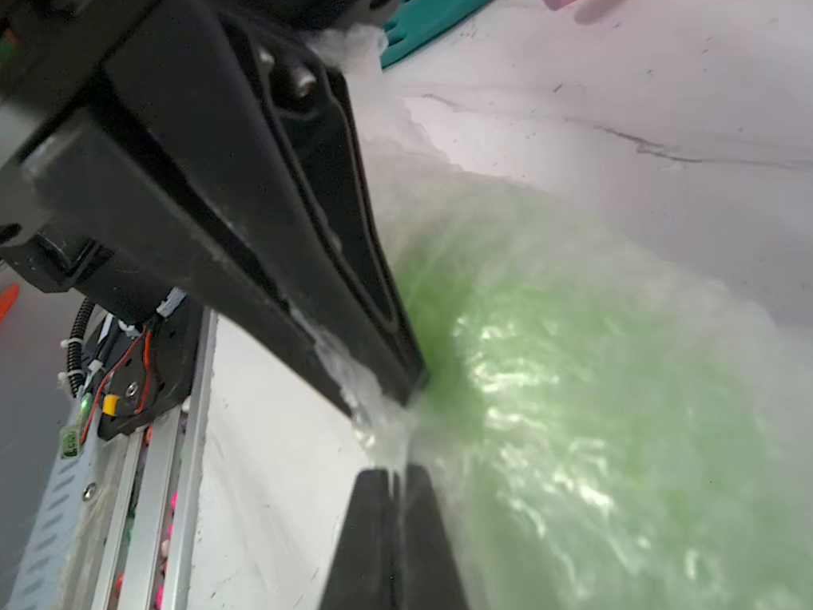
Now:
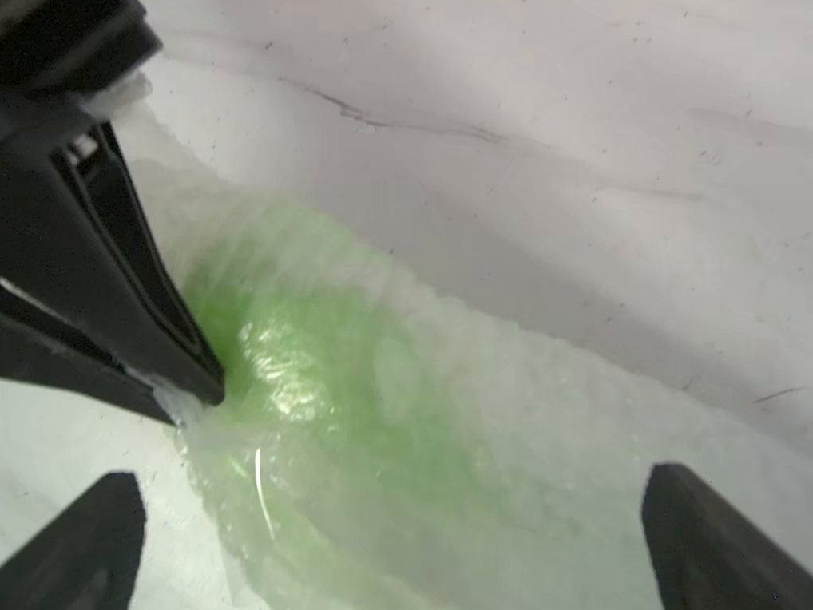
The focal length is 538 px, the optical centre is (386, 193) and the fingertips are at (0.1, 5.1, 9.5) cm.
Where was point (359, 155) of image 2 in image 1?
[661, 195]
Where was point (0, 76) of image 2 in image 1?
out of view
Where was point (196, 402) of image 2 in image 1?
[376, 387]
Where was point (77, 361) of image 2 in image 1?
[238, 280]
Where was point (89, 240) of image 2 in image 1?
[252, 121]
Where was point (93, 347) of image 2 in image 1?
[256, 267]
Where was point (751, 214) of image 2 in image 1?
out of view
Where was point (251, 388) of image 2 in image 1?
[460, 399]
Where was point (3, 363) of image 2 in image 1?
[168, 261]
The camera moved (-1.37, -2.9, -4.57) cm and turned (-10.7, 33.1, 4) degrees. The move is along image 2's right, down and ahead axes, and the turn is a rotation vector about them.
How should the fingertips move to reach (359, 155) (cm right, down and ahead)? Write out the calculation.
Match in image 1: (661, 195)
Lens distortion: small
With the camera's turn undone = (661, 195) rotated by (10.7, -33.1, -4) degrees = (326, 89)
Parallax in y = 89 - 155 = -66 px
Pixels from centre = 89 - 193 = -104 px
Depth = (focal length * move down - pixels from centre * move ahead) / parallax = (538 * (-2.9) - (-104) * (-4.57)) / (-66) = (-1560.2 - 475.28) / (-66) = -2035.48 / (-66) = 30.8 cm
Right of the camera ≈ -1.5 cm
Down from the camera ≈ -2.0 cm
Offset = (right, down, depth) - fingertips = (-1.5, -2.0, 30.8) - (0.1, 5.1, 9.5) = (-1.6, -7.1, 21.3) cm
Between the fingers? no
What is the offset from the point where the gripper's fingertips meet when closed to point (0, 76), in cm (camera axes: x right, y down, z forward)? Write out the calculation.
Match in image 1: out of view, so can't triangulate
Estimated depth ≈ 10.6 cm
Right of the camera ≈ -7.6 cm
Down from the camera ≈ -2.1 cm
Offset = (right, down, depth) - fingertips = (-7.6, -2.1, 10.6) - (0.1, 5.1, 9.5) = (-7.7, -7.2, 1.1) cm
Between the fingers? no
